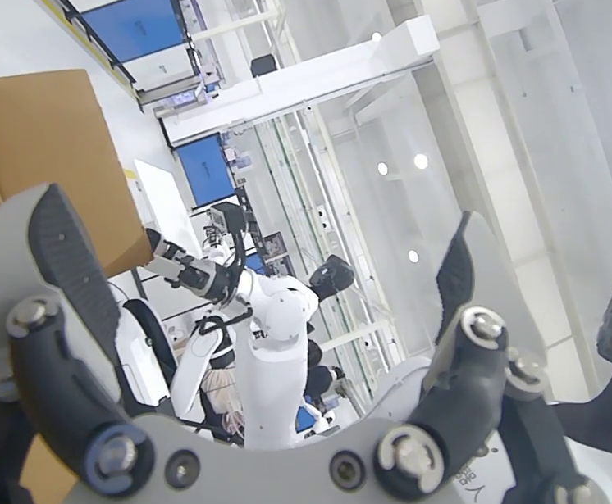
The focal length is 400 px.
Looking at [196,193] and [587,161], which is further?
[196,193]

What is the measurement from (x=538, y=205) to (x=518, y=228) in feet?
1.283

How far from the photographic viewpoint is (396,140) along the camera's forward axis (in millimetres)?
6565

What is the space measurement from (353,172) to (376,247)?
144.1 centimetres

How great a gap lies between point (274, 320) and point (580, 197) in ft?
18.408

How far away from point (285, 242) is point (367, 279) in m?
1.645

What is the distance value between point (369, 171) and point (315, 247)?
1.738 metres

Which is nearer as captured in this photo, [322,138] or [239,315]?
[239,315]

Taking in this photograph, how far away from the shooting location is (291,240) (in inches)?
299.07

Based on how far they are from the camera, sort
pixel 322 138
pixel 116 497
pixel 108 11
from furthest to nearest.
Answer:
pixel 322 138 → pixel 108 11 → pixel 116 497

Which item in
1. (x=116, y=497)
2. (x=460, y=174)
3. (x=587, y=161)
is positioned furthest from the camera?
(x=460, y=174)

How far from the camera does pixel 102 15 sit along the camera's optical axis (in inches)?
129.49

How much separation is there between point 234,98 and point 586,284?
561.0cm

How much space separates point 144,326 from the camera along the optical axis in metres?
2.032

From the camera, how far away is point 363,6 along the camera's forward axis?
545.5 cm

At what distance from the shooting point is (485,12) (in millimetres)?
4481

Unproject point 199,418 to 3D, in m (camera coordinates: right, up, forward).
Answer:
(-0.638, -1.000, 2.442)

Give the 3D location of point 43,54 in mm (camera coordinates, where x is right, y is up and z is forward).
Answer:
(-1915, 1422, 2476)

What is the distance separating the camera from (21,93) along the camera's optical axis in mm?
340

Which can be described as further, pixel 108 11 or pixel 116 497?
pixel 108 11

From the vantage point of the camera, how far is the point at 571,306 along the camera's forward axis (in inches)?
229.73

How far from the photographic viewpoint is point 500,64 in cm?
491.0

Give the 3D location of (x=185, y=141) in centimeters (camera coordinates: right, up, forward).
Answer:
(-198.7, 183.1, 622.4)
